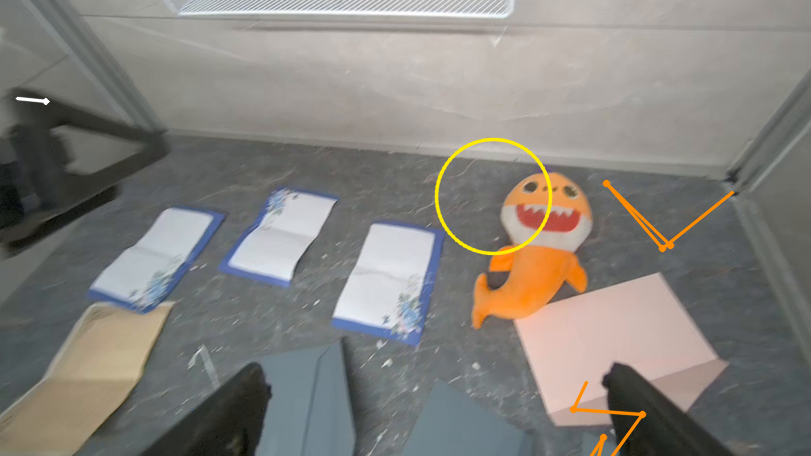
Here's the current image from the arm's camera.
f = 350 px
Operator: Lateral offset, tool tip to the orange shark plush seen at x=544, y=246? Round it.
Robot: Should be 5 in to the right.
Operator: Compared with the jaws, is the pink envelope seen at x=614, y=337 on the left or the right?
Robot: Right!
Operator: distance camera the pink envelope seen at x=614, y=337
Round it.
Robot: It's about 17 in away.
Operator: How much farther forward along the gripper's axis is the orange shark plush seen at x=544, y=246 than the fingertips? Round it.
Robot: Approx. 12 in.
